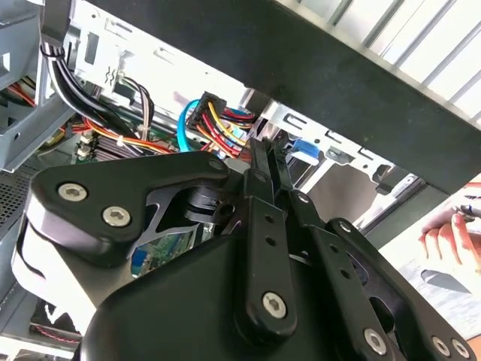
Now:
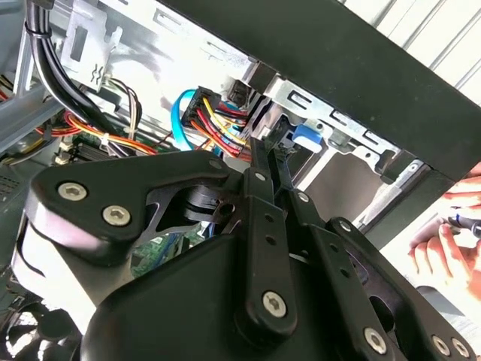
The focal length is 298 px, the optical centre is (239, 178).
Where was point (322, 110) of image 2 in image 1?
[318, 129]
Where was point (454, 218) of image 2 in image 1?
[467, 207]
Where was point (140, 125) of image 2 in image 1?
[154, 119]
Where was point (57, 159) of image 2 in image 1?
[79, 150]
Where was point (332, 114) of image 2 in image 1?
[327, 134]
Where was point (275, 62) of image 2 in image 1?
[270, 90]
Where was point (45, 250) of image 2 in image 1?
on the gripper
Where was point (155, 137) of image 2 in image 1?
[168, 128]
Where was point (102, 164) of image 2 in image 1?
on the gripper
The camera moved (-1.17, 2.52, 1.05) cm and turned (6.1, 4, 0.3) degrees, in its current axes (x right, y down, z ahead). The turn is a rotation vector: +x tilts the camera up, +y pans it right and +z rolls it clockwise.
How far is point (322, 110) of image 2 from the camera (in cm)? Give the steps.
In image 1: (318, 129)
Lens distortion: small
Without the rotation = (318, 129) rotated by (-6.1, -4, -0.3) degrees = (295, 161)
Disparity in y = 161 - 110 = 51 px
Pixels from centre = 161 - 178 = -17 px
Depth = (focal length × move down - pixels from centre × move ahead) / disparity = (298 × 2.52 - (-17) × 1.05) / 51 = (750.96 - (-17.85)) / 51 = 768.81 / 51 = 15.1 cm
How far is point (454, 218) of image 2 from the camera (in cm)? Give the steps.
In image 1: (467, 207)
Lens distortion: small
Without the rotation = (467, 207) rotated by (-6.1, -4, -0.3) degrees = (439, 236)
Disparity in y = 236 - 218 = 18 px
Pixels from centre = 236 - 178 = 58 px
Depth = (focal length × move down - pixels from centre × move ahead) / disparity = (298 × 2.52 - 58 × 1.05) / 18 = (750.96 - 60.9) / 18 = 690.06 / 18 = 38.3 cm
